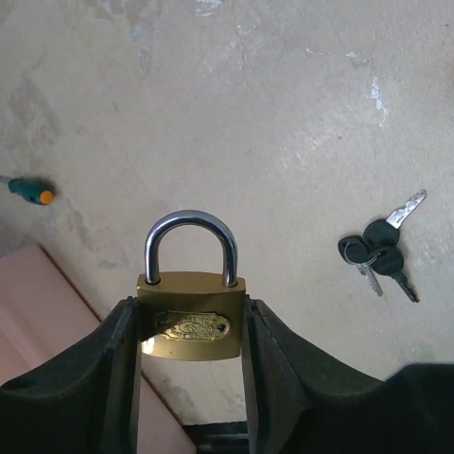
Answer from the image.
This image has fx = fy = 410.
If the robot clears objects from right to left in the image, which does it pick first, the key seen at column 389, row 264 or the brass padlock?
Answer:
the key
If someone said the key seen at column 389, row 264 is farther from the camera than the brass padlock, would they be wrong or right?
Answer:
right
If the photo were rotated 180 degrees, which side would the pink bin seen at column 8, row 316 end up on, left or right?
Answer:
right
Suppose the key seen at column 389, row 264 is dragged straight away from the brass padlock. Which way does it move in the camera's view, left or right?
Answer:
right
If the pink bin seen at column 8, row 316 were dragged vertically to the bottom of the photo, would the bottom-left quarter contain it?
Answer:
yes
